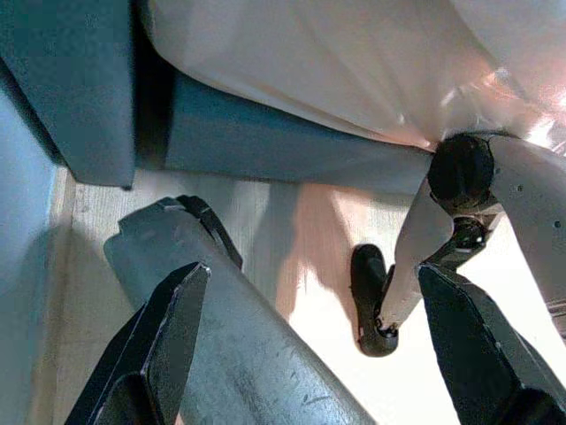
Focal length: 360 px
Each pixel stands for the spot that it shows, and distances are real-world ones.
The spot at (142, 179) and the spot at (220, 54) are 343 millimeters apart.
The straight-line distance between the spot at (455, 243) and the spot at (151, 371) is 417 millimeters.
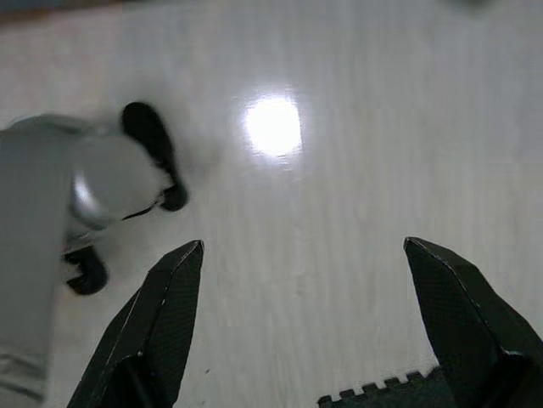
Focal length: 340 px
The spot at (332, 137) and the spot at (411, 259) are 527 millimeters apart.
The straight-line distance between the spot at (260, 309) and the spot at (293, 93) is 418 millimeters.
